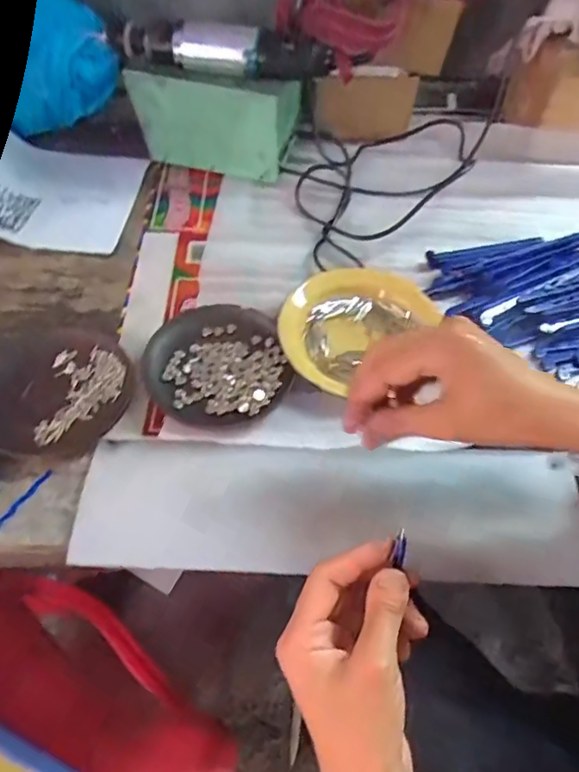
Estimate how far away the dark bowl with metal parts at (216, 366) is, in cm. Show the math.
Edges: (139, 371), (294, 371)
True span across the view ≈ 12.3 cm
Span in the image = 294 - 139 = 155 px
Focal length ≈ 520 px
Depth = focal length × true span / span in the image = 520 × 12.3 / 155 = 41.3 cm
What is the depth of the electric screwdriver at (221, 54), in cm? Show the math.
Edges: (111, 41), (332, 57)
True span across the view ≈ 20.3 cm
Span in the image = √((332 - 111)² + (57 - 41)²) = 222 px
Depth = focal length × true span / span in the image = 520 × 20.3 / 222 = 47.5 cm
